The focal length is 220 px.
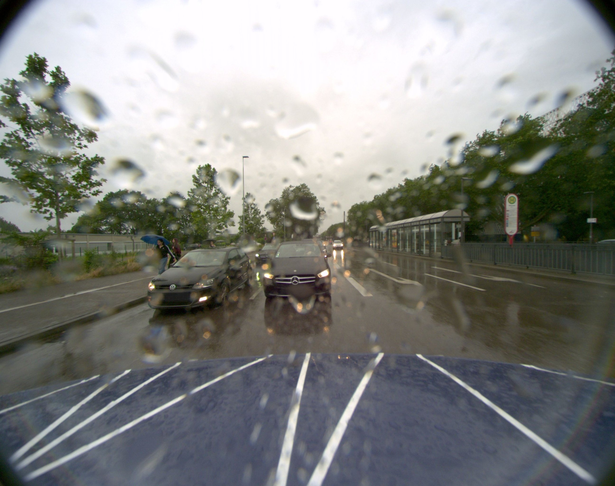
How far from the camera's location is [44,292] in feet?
22.4

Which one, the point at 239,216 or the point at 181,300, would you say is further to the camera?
the point at 239,216

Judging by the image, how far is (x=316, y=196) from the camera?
66182mm

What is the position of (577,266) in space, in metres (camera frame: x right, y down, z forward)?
(8.42, 0.65, 6.76)

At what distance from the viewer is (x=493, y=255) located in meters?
9.86

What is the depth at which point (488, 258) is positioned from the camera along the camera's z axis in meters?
10.1

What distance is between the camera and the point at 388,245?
919 inches

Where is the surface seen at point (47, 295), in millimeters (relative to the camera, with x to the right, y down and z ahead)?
(-7800, 1480, 6458)

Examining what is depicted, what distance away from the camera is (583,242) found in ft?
54.6

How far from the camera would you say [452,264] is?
38.5 ft

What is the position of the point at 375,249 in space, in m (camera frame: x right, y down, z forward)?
(8.54, 0.52, 27.41)

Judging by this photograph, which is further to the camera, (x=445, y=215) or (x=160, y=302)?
(x=445, y=215)

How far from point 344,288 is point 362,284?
0.86 m

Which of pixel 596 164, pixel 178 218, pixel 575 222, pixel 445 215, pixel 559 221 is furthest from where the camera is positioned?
pixel 178 218

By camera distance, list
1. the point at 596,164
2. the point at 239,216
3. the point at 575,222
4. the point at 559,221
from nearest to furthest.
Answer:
the point at 596,164, the point at 239,216, the point at 575,222, the point at 559,221

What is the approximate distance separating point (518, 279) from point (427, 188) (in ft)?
122

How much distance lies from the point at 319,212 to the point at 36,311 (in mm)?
62362

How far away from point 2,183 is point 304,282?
1201cm

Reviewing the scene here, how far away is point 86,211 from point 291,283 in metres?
10.7

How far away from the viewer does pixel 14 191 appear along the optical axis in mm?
8040

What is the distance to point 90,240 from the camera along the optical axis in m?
38.4

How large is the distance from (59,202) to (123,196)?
6711 cm

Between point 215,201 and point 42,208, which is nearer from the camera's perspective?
point 42,208
